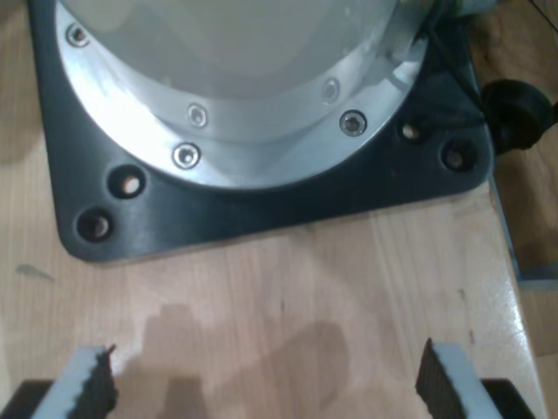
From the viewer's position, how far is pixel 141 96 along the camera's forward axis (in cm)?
15.9

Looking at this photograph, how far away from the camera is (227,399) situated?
17.2cm

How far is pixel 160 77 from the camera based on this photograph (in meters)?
0.129

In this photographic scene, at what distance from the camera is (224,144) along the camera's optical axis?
0.544 feet

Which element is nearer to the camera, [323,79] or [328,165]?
[323,79]

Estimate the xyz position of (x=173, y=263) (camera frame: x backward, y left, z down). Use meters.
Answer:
(-0.178, 0.036, 0.017)

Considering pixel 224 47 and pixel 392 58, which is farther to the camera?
pixel 392 58

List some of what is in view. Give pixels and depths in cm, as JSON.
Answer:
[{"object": "dark square base plate", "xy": [262, 205], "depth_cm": 17.5}]

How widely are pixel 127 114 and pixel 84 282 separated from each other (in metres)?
0.057

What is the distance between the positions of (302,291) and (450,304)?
1.89 inches

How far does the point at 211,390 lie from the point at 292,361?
0.091 feet

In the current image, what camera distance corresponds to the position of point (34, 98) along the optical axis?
0.610 ft

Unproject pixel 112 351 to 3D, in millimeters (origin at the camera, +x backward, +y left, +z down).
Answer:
(-174, 55, 45)

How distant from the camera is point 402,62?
167mm

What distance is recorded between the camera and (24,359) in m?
0.174

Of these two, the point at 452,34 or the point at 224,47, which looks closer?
the point at 224,47

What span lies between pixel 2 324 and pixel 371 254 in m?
0.124

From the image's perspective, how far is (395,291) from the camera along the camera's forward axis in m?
0.175
